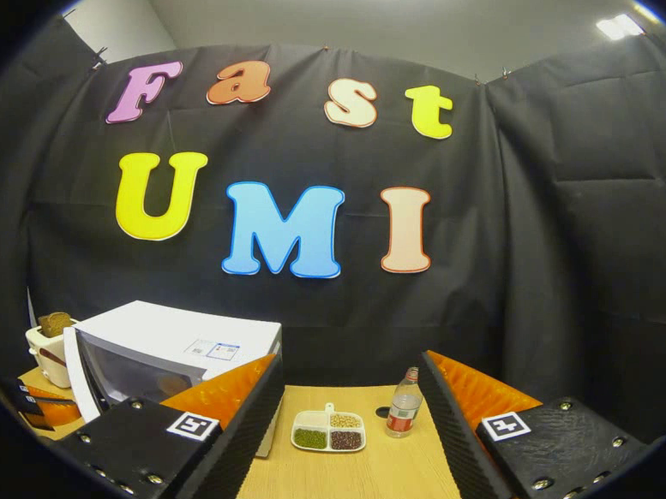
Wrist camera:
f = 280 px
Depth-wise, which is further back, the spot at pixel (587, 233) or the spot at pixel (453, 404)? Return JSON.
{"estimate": "spot at pixel (587, 233)"}
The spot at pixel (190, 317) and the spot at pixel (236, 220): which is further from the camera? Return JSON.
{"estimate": "spot at pixel (236, 220)"}
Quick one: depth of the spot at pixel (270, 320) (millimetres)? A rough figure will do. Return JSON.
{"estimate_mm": 763}
